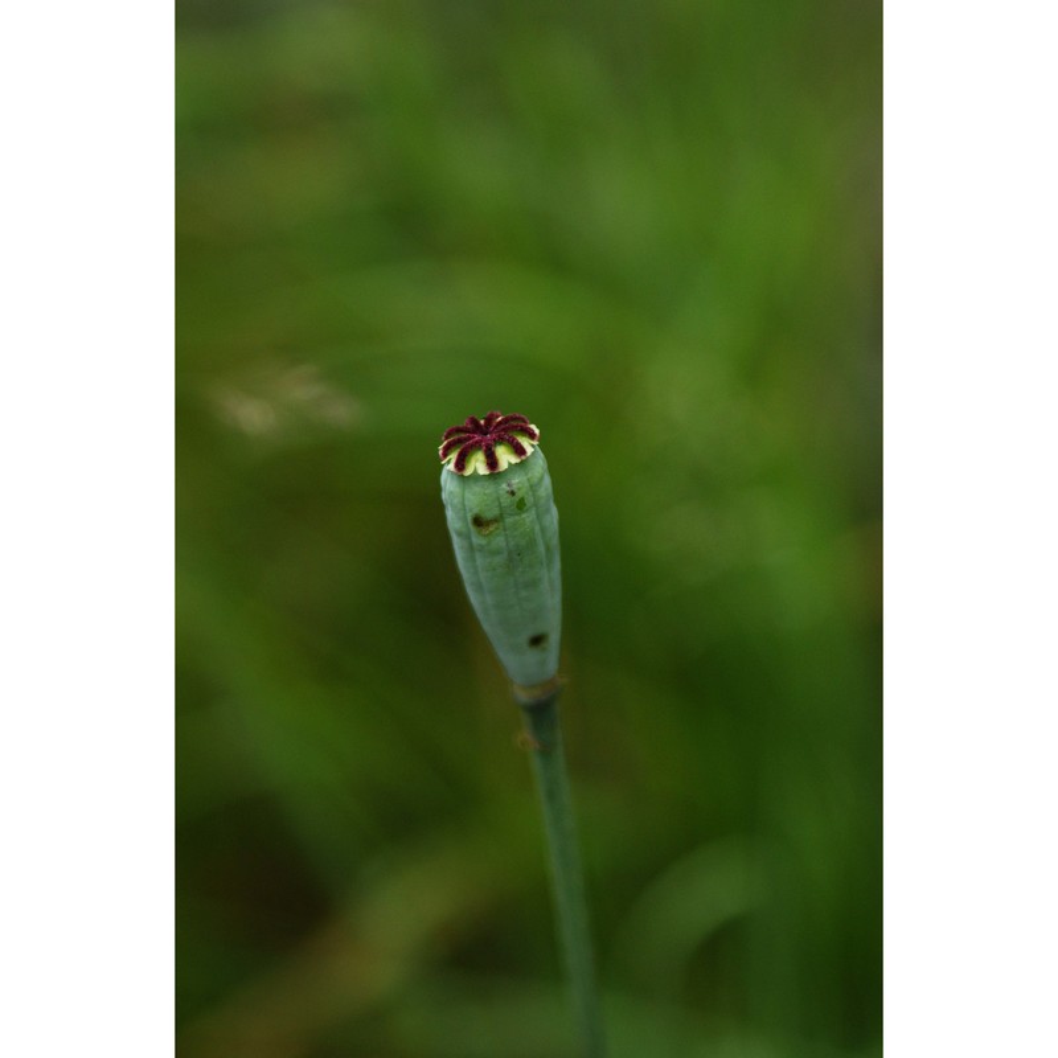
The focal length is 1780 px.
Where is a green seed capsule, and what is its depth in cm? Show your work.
Location: (505, 538)
Endpoints: (484, 417), (534, 687)
Size in pixels = sqrt((534 - 484)^2 + (687 - 417)^2) = 275 px
True size: about 2.1 cm
Depth = focal length * true size / size in pixels = 1780 * 2.1 / 275 = 13.6 cm
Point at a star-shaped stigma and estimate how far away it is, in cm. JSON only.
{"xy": [488, 443], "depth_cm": 13.0}
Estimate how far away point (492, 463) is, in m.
0.130
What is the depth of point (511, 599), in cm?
13.9
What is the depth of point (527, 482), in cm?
13.1
